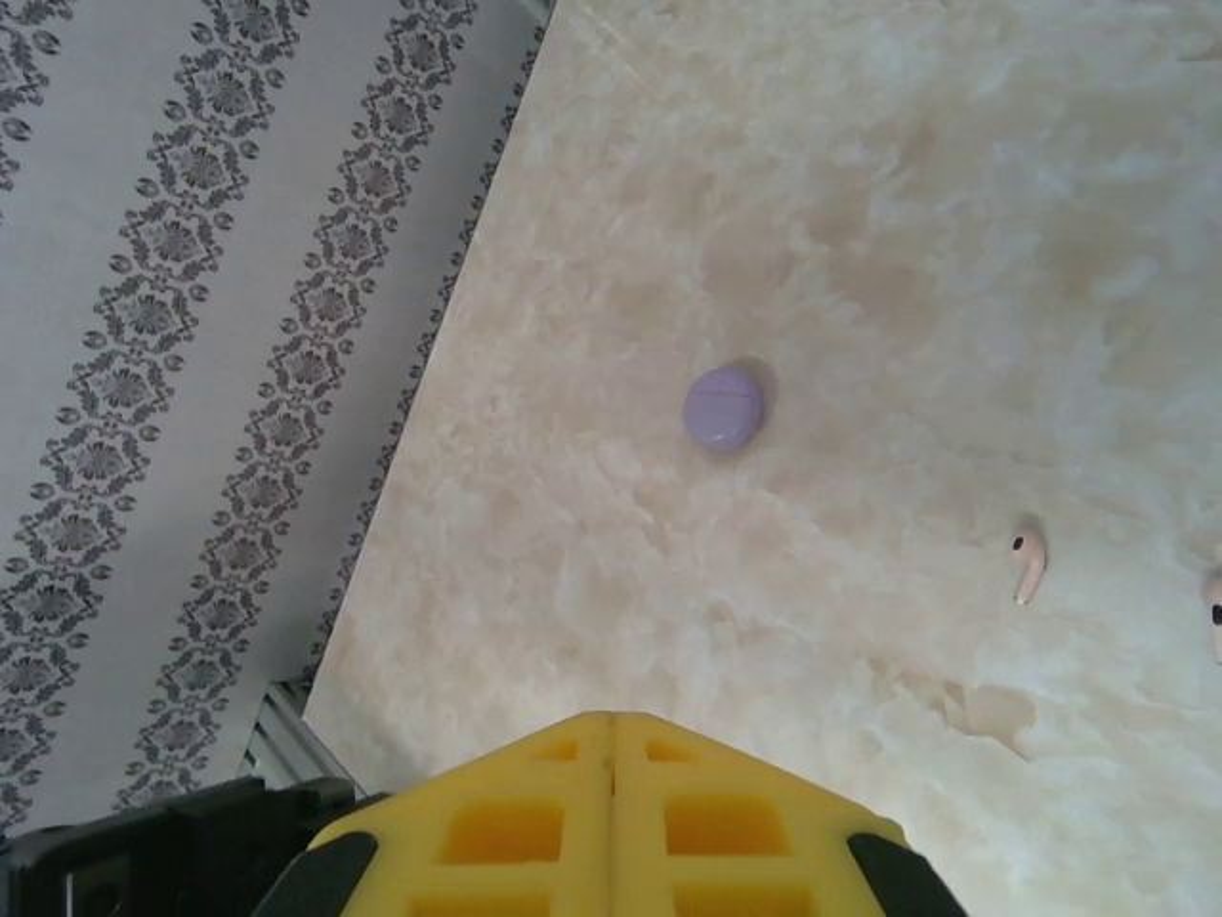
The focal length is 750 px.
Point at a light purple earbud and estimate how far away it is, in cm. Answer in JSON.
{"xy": [722, 409], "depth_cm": 43.9}
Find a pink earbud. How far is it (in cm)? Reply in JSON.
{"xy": [1028, 549], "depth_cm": 33.1}
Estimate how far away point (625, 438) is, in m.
0.507
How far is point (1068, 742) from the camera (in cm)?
31.4
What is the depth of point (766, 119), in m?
0.488
